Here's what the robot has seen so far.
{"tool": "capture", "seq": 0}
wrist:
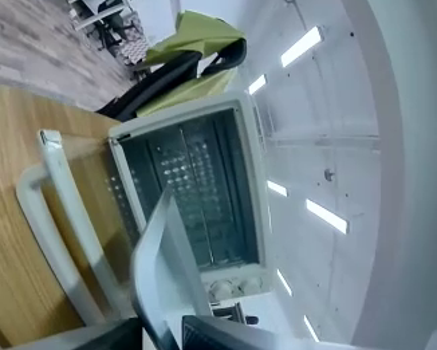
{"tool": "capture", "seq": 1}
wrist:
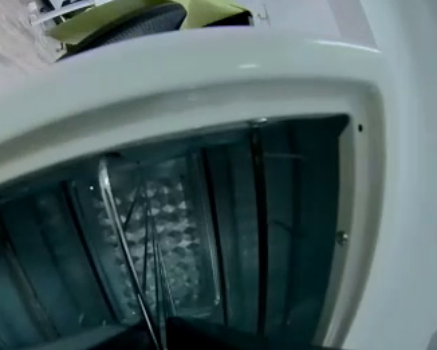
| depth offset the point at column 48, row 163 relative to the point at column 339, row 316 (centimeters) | -3.6 |
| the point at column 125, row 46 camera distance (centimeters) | 4.8 |
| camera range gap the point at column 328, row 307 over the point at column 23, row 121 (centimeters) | 6.4 |
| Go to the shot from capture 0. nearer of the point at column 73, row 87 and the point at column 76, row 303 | point at column 76, row 303 |
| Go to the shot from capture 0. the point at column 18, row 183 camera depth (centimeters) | 12.9 |
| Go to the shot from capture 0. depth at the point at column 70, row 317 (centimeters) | 13.6 |
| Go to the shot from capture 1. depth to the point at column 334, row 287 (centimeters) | 10.3 |
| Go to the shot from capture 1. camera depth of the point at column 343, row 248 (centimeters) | 9.8 |
